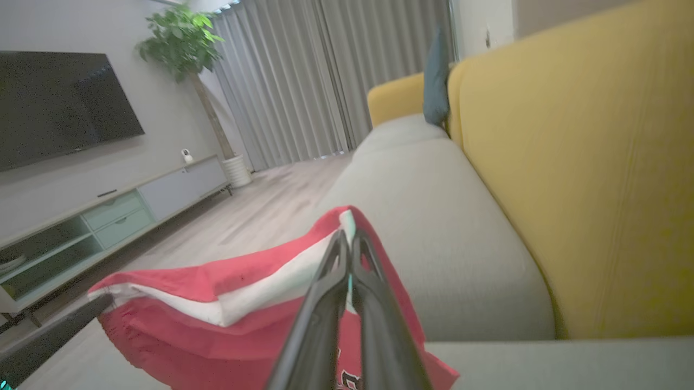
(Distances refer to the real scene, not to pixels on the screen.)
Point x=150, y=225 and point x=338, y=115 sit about 2.44 m from each other.
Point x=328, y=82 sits 3.35 m from the camera.
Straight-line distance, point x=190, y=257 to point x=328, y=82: 2.66 m.
